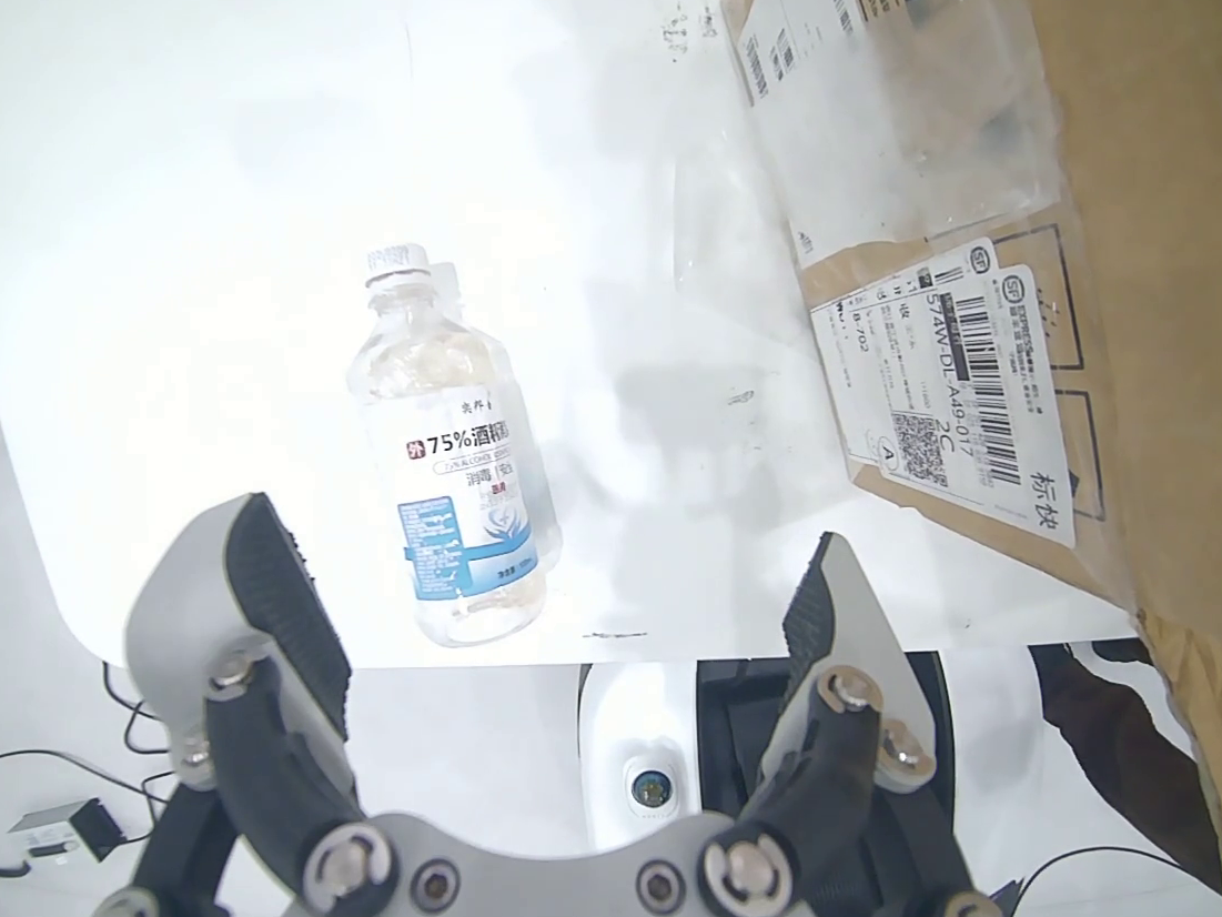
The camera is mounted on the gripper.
Is the bottle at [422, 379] wider than what fits between fingers that open to 3 cm? (Y/N)

Y

Is the measured width of the blue-and-white label below 13 cm? (Y/N)

Y

Which horizontal direction must the bottle itself travel to be centred in the picture?

Right

So if the blue-and-white label at [446, 452] were to go to where the bottle at [422, 379] is, what's that move in the camera's left/right, up/down and forward/back? Answer in centimeters. A rough figure will do.

1 cm to the left, 3 cm up and 0 cm back

